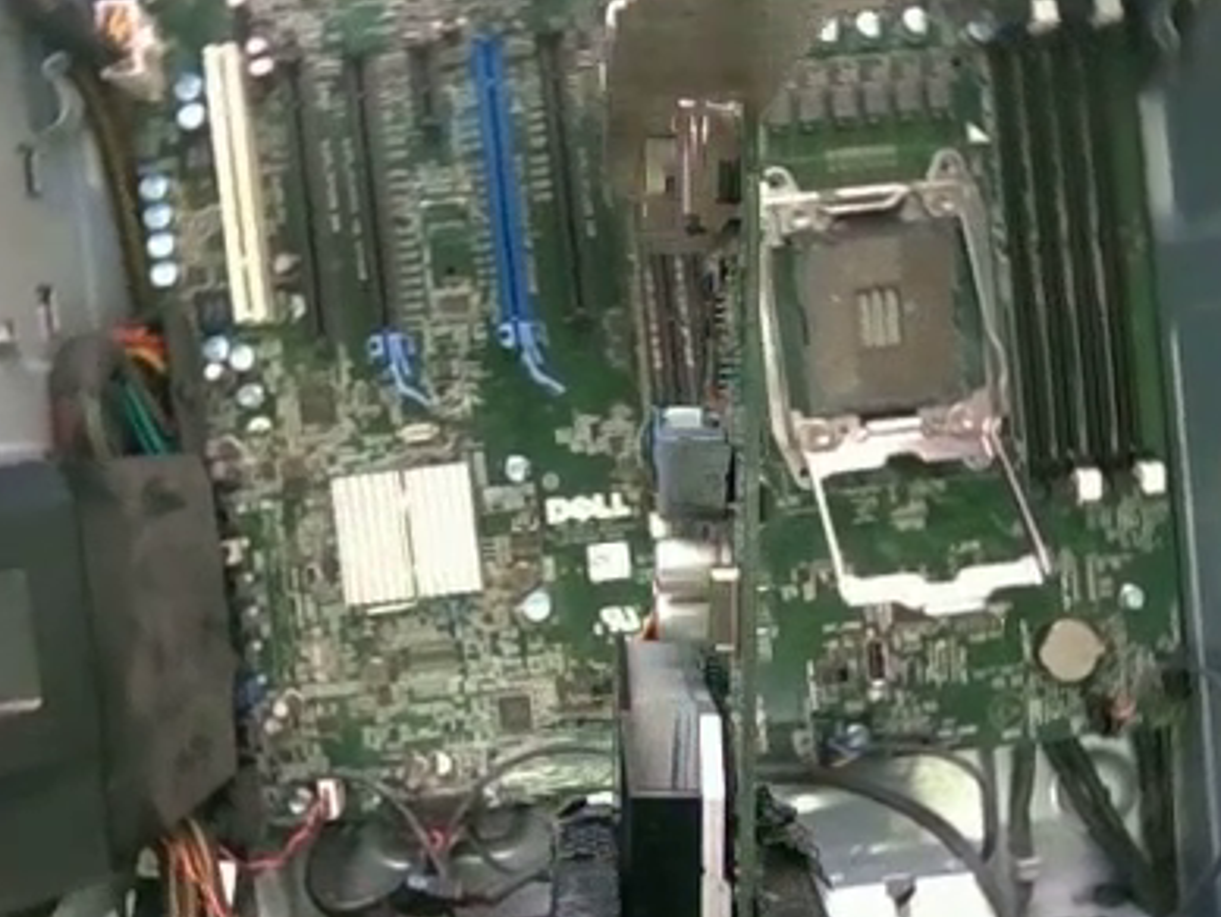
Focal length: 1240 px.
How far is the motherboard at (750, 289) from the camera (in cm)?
39.6
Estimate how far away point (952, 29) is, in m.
0.396
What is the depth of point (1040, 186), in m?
0.397
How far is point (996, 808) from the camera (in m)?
0.419
